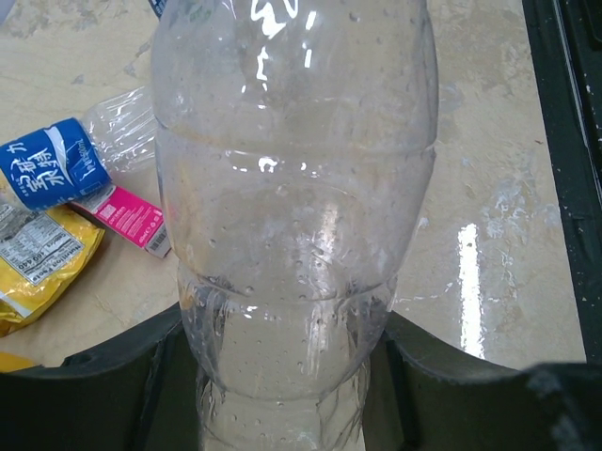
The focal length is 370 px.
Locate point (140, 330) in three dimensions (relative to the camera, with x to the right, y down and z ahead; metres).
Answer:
(-0.043, 0.026, 0.094)

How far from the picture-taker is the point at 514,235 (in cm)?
29.1

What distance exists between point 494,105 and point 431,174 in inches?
3.80

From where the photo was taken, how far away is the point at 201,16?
0.315 meters

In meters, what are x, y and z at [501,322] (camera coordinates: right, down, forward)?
(0.143, 0.069, 0.268)

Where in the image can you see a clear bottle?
(296, 208)

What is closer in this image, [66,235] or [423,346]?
[423,346]

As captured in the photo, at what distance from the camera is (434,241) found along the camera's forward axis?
0.301 metres

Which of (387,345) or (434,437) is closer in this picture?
(434,437)

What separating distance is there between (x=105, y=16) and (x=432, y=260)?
21.24 inches

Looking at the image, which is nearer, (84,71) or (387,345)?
(387,345)

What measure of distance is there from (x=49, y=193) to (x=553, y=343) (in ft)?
1.339

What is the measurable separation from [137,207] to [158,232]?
0.108 feet

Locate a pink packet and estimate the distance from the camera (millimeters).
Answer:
[127,216], 320 millimeters

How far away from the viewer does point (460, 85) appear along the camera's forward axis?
14.11 inches

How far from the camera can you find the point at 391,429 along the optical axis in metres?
0.082

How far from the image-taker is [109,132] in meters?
0.332

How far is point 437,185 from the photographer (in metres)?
0.320

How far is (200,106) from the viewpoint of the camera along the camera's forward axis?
0.307 meters
